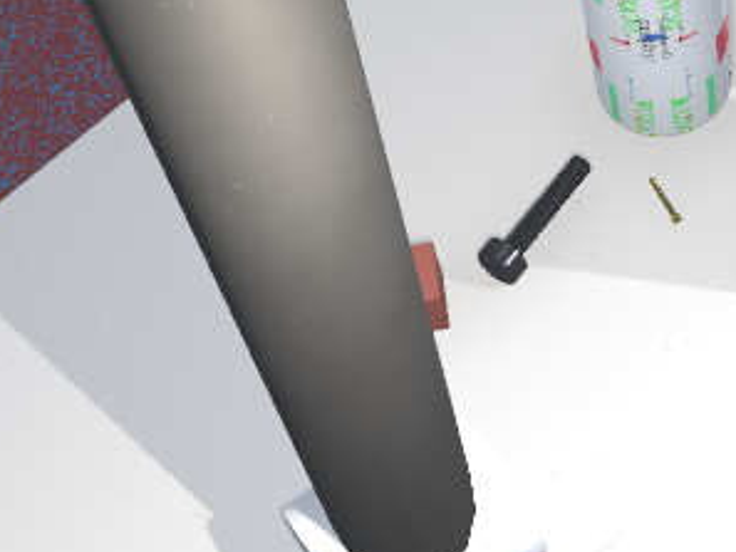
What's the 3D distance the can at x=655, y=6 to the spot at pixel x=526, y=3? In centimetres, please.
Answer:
15.9 cm.
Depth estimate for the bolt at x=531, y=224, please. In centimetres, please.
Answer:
96.2 cm.
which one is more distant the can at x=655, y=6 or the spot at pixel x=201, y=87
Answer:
The can at x=655, y=6.
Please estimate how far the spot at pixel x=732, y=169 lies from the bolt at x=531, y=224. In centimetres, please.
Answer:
10.2 cm.
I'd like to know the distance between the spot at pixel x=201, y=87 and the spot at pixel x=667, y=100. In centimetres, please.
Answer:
59.9 cm.
